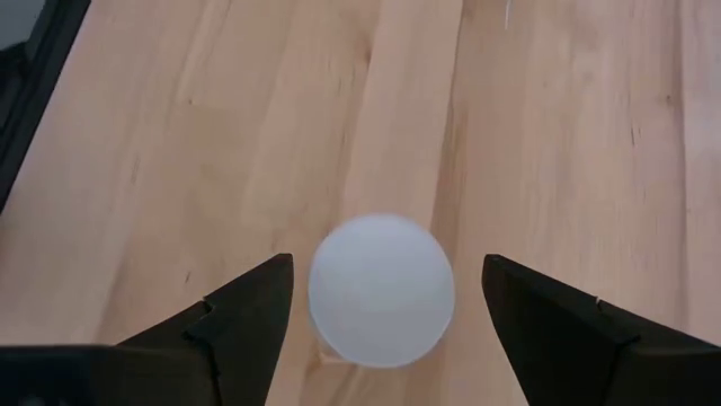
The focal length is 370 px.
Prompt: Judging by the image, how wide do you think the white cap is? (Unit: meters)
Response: 0.044 meters.

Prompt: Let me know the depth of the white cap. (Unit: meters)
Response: 0.108 meters.

